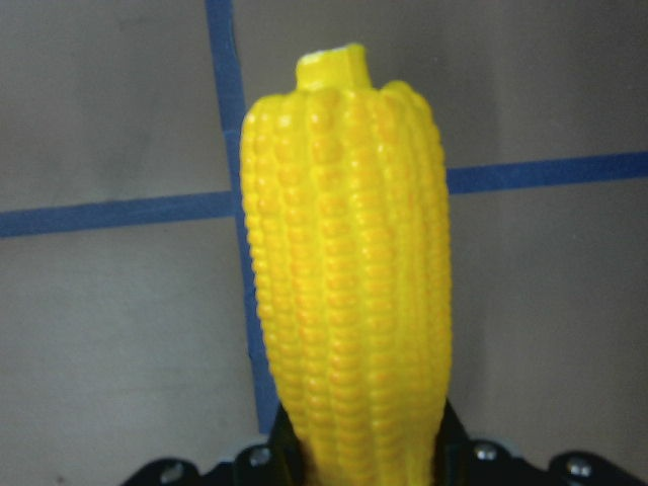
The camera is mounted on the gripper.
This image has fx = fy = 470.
Query: Which one is farther, camera-wise: point (91, 58) or point (271, 258)? Reply in plain English.
Result: Point (91, 58) is the farther one.
Query: Which one is farther, camera-wise: point (350, 176) or point (533, 142)? Reply in plain English.
Result: Point (533, 142) is the farther one.
Query: the blue tape crossing @ (224, 208) further than 100mm from cam
(yes/no)
Result: Yes
Query: Point (96, 97) is how far from the camera? Reply in plain English.
Result: Its depth is about 178mm.
Query: how far the blue tape crossing @ (224, 208) from point (476, 84)
Reply in plain English.
Result: Somewhere around 108mm.
Query: Length of the straight line joining point (96, 97) and point (533, 142)? Reply in plain English.
Result: It comes to 168mm.
Query: Find the depth of point (476, 84). Reply in plain English.
Result: Roughly 179mm from the viewpoint.
